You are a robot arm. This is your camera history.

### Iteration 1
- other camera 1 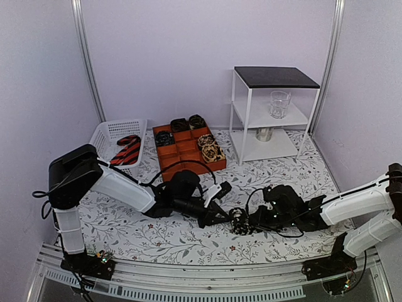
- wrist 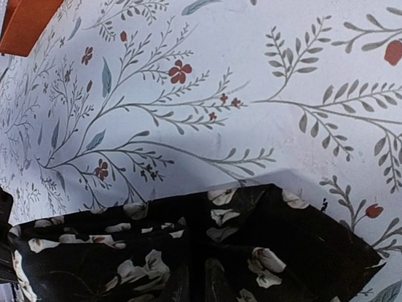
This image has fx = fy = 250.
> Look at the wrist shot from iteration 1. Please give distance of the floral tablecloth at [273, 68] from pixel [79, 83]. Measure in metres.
0.160 meters

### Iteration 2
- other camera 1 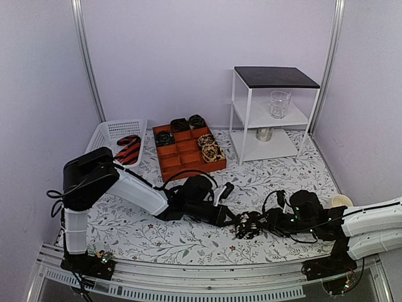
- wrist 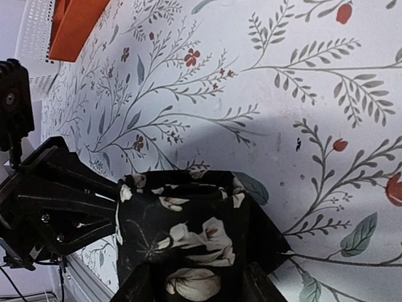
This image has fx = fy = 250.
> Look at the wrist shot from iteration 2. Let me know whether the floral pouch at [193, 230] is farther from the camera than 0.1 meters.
No
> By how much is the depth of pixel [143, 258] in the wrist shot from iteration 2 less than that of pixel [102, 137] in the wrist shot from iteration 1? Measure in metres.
0.078 meters
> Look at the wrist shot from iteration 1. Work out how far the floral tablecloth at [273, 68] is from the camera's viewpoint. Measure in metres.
0.098 meters
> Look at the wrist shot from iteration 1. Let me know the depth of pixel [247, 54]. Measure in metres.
0.105 meters
